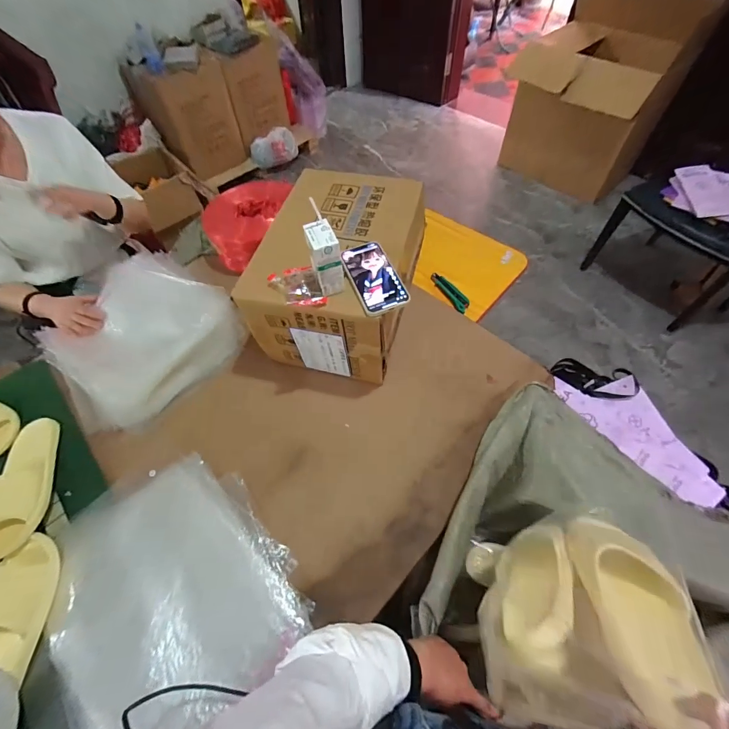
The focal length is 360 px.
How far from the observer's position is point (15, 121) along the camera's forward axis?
0.83m

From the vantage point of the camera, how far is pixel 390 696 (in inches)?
13.74

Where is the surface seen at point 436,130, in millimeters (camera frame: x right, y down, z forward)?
(437, -1417, 2191)

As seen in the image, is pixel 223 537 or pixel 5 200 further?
pixel 5 200

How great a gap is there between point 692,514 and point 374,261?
2.180 ft

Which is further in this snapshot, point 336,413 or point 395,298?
point 336,413

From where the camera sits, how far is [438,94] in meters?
2.32

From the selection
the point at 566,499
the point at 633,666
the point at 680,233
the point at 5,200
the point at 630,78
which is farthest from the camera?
the point at 630,78

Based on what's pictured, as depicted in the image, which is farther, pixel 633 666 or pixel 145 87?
pixel 145 87

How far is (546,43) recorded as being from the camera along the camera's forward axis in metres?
1.64

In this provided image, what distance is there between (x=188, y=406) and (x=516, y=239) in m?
1.56

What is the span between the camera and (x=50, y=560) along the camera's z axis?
600 millimetres

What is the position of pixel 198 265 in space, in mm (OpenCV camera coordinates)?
(-466, -280, 1016)

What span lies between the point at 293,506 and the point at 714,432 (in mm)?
1497

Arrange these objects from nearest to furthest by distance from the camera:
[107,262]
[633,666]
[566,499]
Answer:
[633,666], [566,499], [107,262]

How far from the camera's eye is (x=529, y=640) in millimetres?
396

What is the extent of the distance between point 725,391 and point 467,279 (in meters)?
1.07

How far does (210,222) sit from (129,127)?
58.48 inches

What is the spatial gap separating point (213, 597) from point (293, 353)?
1.500ft

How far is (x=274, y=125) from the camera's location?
202.2 cm

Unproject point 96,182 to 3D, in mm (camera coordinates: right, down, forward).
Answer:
(-749, -509, 1008)

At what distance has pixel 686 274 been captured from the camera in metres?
1.45

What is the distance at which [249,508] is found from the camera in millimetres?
680
